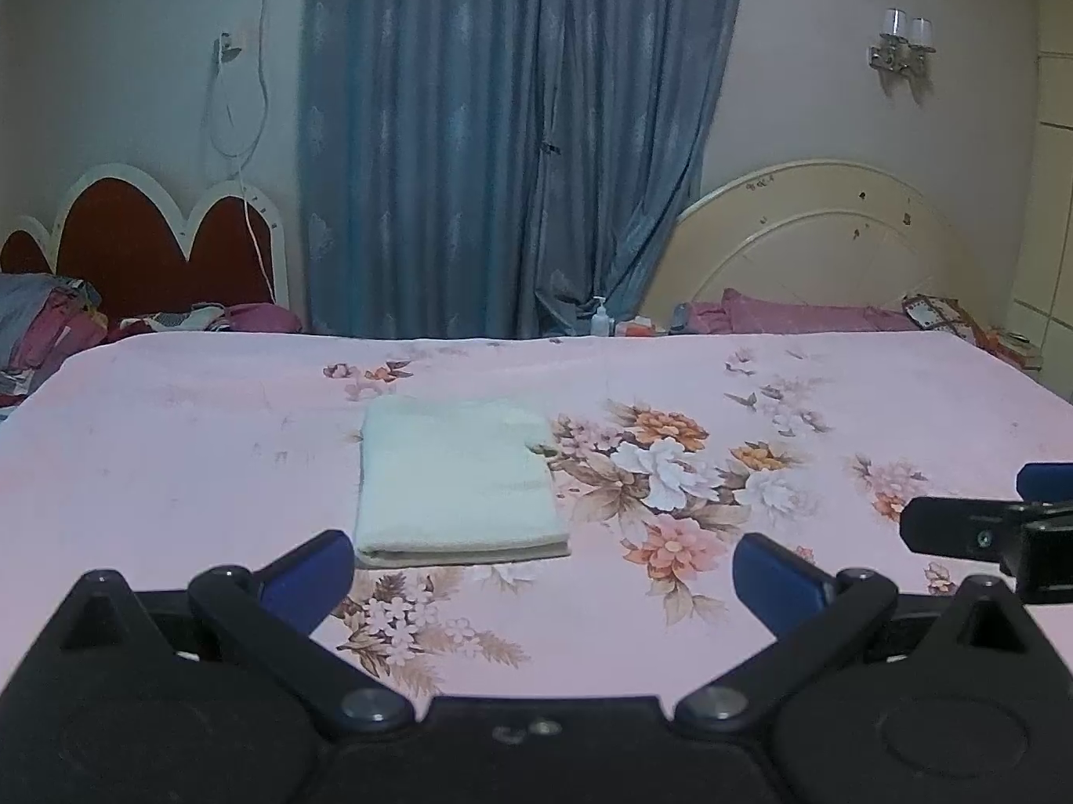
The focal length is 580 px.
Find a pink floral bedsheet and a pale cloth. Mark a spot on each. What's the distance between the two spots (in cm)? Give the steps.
Pink floral bedsheet: pixel (170, 455), depth ~ 61.1 cm
Pale cloth: pixel (488, 508), depth ~ 56.6 cm
Offset across the image ~ 41.3 cm
Depth offset = 61.1 - 56.6 = 4.5 cm
Straight-line distance = sqrt(offset across the image**2 + depth offset**2) = sqrt(41.3**2 + 4.5**2) = 41.5 cm
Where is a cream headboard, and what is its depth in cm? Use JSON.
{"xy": [815, 233], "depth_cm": 205.5}
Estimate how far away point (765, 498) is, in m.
0.598
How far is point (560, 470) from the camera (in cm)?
64.6
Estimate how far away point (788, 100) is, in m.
1.837
